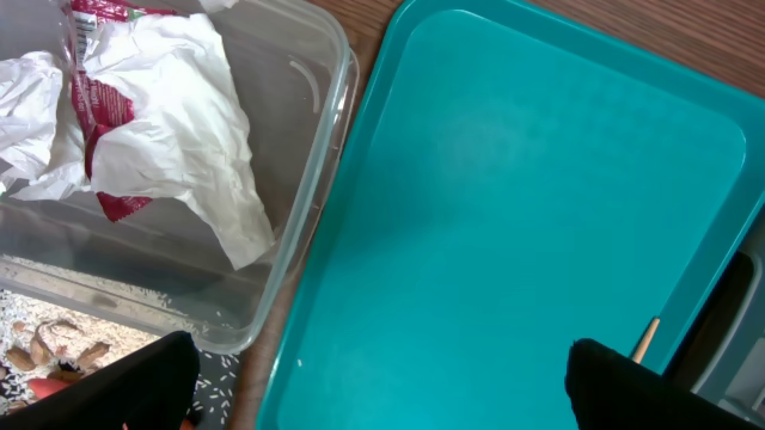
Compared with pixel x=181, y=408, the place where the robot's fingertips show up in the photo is higher.
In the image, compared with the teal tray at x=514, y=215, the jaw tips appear lower.
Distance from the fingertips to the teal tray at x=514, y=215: 23.3 cm.
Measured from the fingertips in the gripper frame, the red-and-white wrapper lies 17.0 cm to the left, 2.7 cm up and 17.2 cm forward.
